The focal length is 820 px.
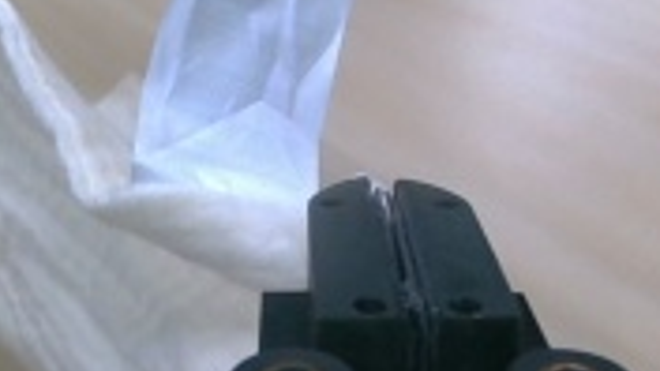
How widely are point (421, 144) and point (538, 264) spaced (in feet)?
0.275

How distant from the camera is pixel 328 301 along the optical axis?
7.9 centimetres

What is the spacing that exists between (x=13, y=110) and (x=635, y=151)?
26.6cm

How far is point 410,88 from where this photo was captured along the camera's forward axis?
403 millimetres

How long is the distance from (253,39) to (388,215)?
0.305 feet

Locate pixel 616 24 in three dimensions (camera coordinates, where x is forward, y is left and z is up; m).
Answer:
(0.426, -0.148, 0.083)

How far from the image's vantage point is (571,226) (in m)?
0.328

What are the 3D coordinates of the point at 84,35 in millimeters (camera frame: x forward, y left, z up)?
(465, 141, 86)

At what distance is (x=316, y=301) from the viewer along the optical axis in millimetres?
79

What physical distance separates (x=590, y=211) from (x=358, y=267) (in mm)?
268

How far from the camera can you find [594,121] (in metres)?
0.372

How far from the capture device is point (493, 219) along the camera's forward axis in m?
0.335

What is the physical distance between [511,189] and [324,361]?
0.288 metres

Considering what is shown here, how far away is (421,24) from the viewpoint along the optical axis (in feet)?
1.447

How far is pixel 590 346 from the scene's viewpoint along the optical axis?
0.287m

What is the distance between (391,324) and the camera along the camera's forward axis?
78 mm

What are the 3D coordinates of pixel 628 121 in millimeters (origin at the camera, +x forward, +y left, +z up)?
(370, -134, 29)
